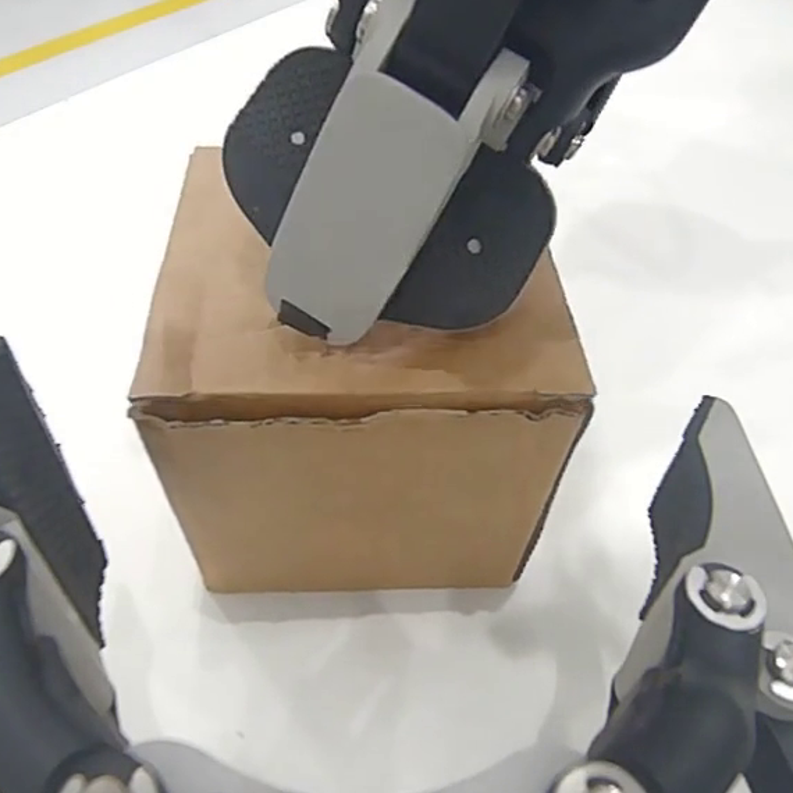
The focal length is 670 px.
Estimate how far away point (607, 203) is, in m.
0.28
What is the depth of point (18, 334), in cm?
23.9
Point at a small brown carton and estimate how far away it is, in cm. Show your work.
Location: (359, 448)
Opposite edges: (141, 350), (567, 464)
Span in the image = √((567 − 141)² + (464 − 350)²) = 441 px
True span ≈ 8.2 cm
Depth = focal length × true span / span in the image = 670 × 8.2 / 441 = 12.5 cm
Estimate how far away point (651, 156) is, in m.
0.30
